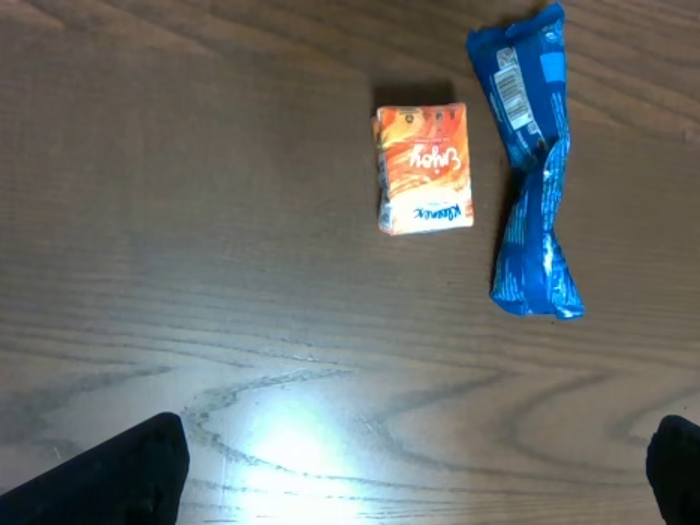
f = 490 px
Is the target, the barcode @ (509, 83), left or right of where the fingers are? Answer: right
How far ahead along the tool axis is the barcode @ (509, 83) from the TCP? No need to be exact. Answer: 24 centimeters
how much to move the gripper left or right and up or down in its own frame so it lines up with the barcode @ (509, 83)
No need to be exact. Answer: right 6 centimeters, then up 5 centimeters
